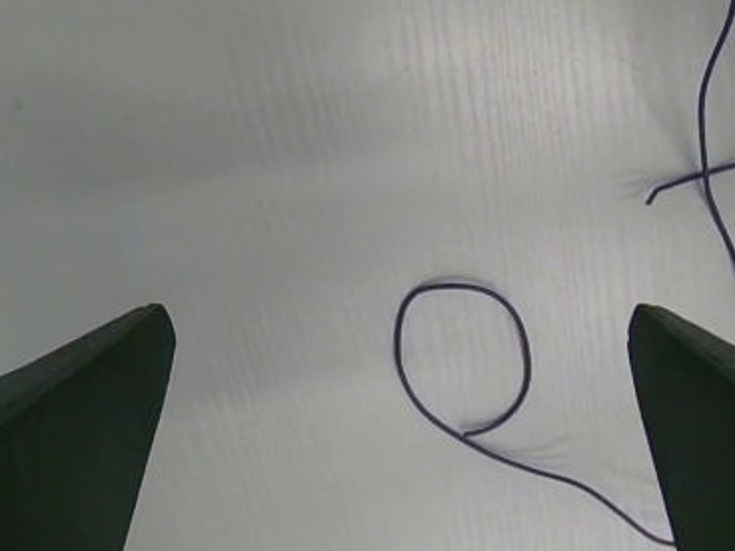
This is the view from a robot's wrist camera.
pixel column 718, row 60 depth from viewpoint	26 cm.
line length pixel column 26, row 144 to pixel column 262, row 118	7 cm.
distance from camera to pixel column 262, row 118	25 cm.
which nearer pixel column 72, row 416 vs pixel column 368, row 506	Pixel column 72, row 416.
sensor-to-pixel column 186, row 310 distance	27 cm.
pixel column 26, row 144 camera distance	25 cm.
